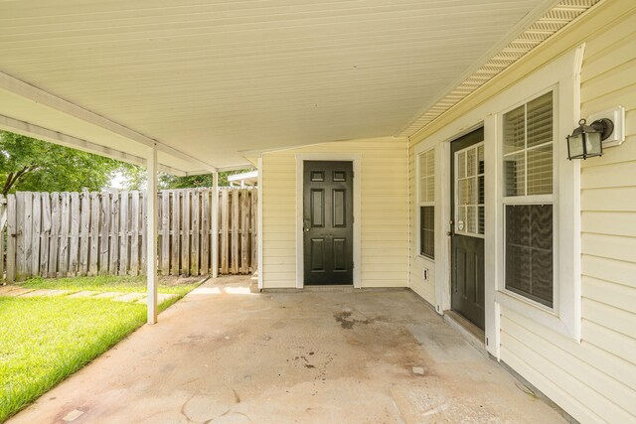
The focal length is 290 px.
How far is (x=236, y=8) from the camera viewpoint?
1.36 m

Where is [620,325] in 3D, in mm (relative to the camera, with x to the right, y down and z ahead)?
(1564, 586, 1495)

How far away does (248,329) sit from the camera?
314 cm

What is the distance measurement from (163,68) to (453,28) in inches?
70.4

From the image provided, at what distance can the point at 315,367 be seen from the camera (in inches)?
92.6

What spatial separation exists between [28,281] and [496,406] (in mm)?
6829

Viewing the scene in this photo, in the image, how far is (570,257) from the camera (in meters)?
1.73

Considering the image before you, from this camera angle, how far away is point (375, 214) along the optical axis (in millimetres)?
4629

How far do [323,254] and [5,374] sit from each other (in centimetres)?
352

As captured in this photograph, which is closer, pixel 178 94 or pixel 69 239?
pixel 178 94

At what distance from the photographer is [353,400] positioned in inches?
76.3

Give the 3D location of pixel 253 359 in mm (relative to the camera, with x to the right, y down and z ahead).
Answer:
(-549, 1269, 2479)

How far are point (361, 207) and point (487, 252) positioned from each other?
2.27 m

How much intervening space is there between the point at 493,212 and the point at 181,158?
4002mm

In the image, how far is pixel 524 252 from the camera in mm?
2170

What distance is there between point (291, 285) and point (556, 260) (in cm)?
350

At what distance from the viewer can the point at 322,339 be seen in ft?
9.49

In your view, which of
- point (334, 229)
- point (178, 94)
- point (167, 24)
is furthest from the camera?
point (334, 229)

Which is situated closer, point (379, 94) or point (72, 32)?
point (72, 32)

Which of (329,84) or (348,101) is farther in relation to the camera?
(348,101)

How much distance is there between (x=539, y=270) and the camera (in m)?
2.03

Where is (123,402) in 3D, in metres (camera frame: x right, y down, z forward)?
(-1.29, 1.27, 1.92)

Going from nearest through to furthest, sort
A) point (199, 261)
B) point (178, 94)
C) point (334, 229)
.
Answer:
1. point (178, 94)
2. point (334, 229)
3. point (199, 261)
